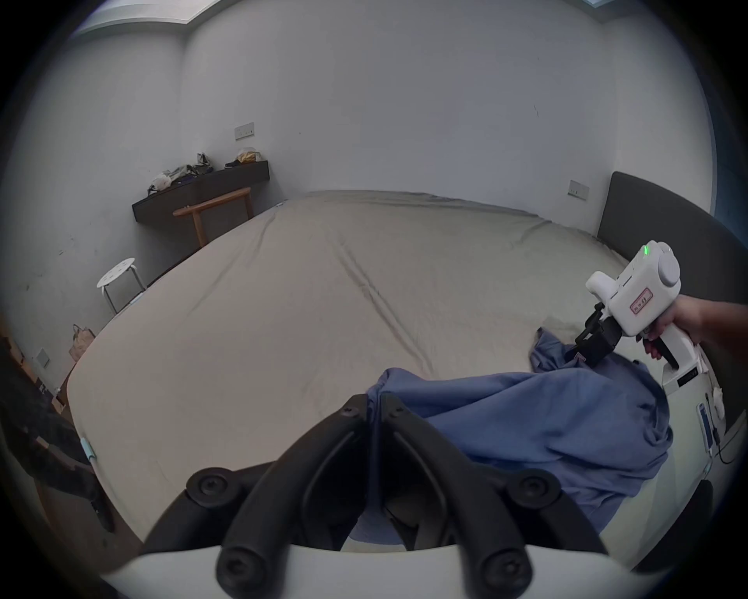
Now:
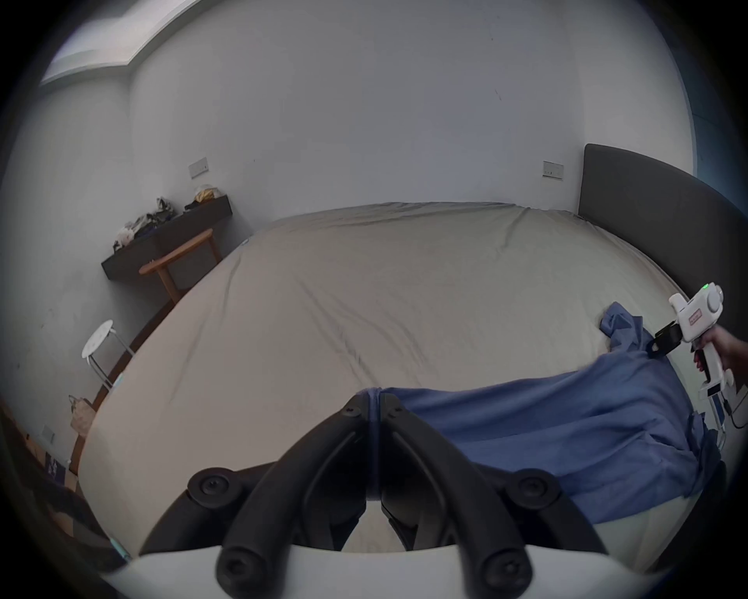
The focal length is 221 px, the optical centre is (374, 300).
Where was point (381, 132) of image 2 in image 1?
[423, 126]
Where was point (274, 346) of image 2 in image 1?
[303, 277]
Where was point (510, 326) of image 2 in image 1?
[514, 296]
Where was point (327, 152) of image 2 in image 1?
[370, 136]
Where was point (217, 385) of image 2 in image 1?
[243, 300]
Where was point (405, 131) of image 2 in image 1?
[444, 130]
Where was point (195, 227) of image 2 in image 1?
[233, 183]
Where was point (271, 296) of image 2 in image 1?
[304, 243]
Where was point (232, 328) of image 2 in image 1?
[264, 261]
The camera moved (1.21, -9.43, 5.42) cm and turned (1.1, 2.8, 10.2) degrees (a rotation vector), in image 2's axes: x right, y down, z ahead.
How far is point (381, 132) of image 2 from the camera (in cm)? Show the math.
Same point in image 1: (423, 126)
Lens distortion: too large to triangulate
Estimated depth ≈ 89.9 cm
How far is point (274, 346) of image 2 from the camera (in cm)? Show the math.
Same point in image 1: (303, 277)
Lens distortion: too large to triangulate
Estimated depth ≈ 36.9 cm
